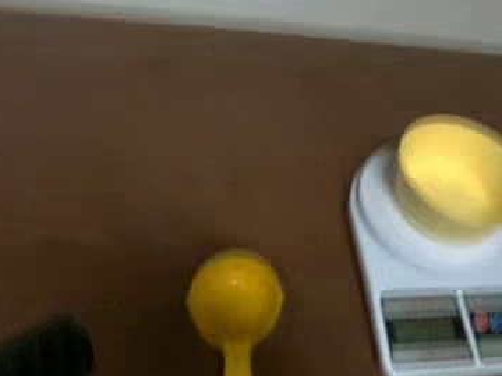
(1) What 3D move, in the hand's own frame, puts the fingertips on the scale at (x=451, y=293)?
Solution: Right by 12.1 centimetres, down by 18.0 centimetres, forward by 23.4 centimetres.
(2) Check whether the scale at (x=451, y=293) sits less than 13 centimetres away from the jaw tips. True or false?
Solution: False.
